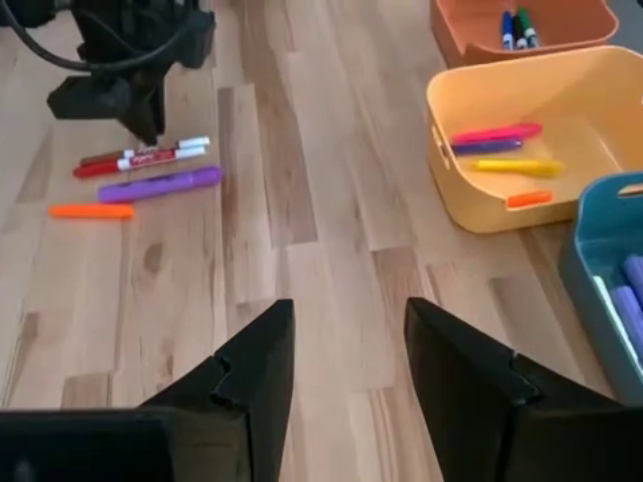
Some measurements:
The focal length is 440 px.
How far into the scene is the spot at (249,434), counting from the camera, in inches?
Maybe 2.4 in.
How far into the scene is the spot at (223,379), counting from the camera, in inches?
Maybe 2.6 in.
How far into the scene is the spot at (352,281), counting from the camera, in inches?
Maybe 14.9 in.
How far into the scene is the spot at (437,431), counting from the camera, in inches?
Maybe 3.4 in.
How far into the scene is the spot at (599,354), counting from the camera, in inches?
Maybe 13.0 in.
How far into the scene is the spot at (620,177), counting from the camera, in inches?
Maybe 12.7 in.
